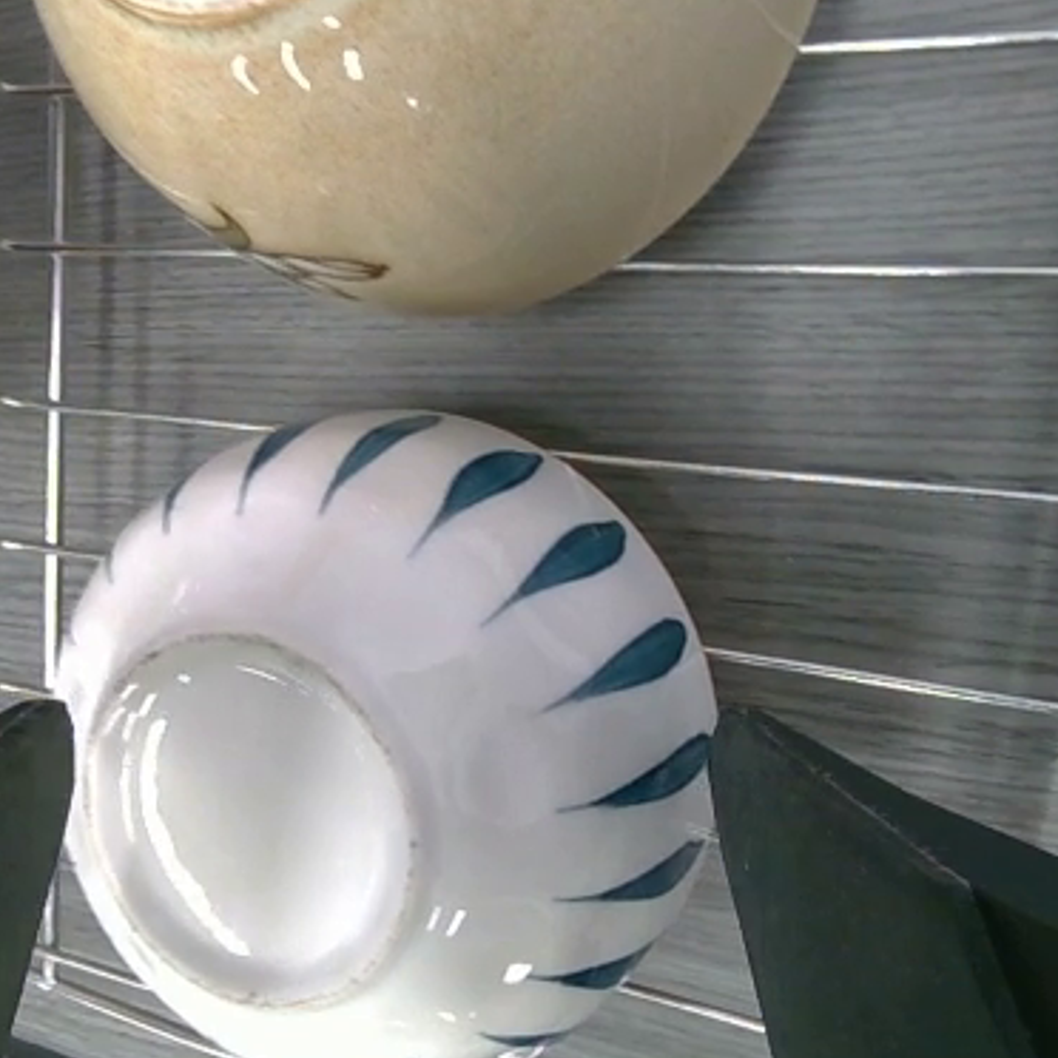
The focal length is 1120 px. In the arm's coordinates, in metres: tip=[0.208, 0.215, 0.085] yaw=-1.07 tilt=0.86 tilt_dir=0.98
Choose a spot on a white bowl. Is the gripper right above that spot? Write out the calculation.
White bowl: at (385, 684)
Going straight down, the gripper lands at: (388, 730)
Gap right in the image ≈ -0.002 m
Gap up in the image ≈ 0.005 m
Image right, in the arm's axes = (cos(yaw), sin(yaw)) = (cos(-1.07), sin(-1.07)) = (0.480, -0.877)
Image up, in the arm's axes = (-sin(yaw), cos(yaw)) = (0.877, 0.480)
Move = gap right · image right + gap up · image up = -0.002 · (0.480, -0.877) + 0.005 · (0.877, 0.480) = (0.003, 0.004) m
Target = tip + move = (0.208, 0.215) + (0.003, 0.004) = (0.211, 0.219) m
Length of the move = √(0.003² + 0.004²) = 0.005 m
Lined up (within 0.02 m)? 0.005 < 0.02, so yes
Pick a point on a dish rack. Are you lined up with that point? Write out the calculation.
Dish rack: at (908, 422)
Going straight down, the gripper lands at: (388, 730)
Gap right in the image ≈ 0.057 m
Gap up in the image ≈ 0.043 m
Image right, in the arm's axes = (cos(yaw), sin(yaw)) = (cos(-1.07), sin(-1.07)) = (0.480, -0.877)
Image up, in the arm's axes = (-sin(yaw), cos(yaw)) = (0.877, 0.480)
Move = gap right · image right + gap up · image up = 0.057 · (0.480, -0.877) + 0.043 · (0.877, 0.480) = (0.065, -0.029) m
Target = tip + move = (0.208, 0.215) + (0.065, -0.029) = (0.273, 0.186) m
Length of the move = √(0.065² + (-0.029)²) = 0.071 m
Lined up (within 0.02 m)? 0.071 ≥ 0.02, so no
